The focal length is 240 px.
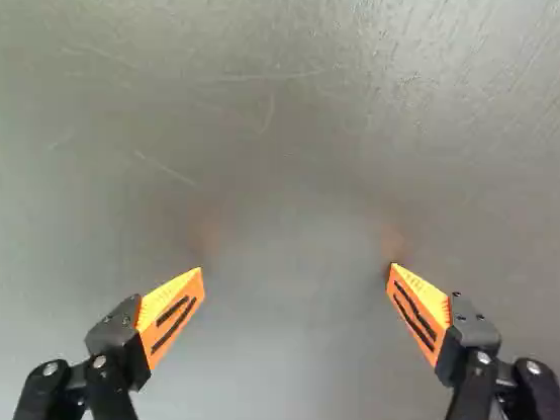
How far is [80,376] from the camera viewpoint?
0.10m

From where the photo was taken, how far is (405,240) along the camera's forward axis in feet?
0.52

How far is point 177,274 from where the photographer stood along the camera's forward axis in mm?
183

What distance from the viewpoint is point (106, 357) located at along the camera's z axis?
0.10m

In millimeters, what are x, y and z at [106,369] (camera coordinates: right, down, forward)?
(-70, 65, 99)

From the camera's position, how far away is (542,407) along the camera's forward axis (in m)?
0.08

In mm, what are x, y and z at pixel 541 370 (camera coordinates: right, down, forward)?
(108, 66, 88)

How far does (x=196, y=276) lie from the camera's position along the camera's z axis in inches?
6.67

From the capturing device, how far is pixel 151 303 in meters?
0.14

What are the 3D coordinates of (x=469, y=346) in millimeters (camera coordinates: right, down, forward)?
(86, 62, 102)

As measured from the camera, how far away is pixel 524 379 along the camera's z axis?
8.7 cm

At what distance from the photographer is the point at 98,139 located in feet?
0.49
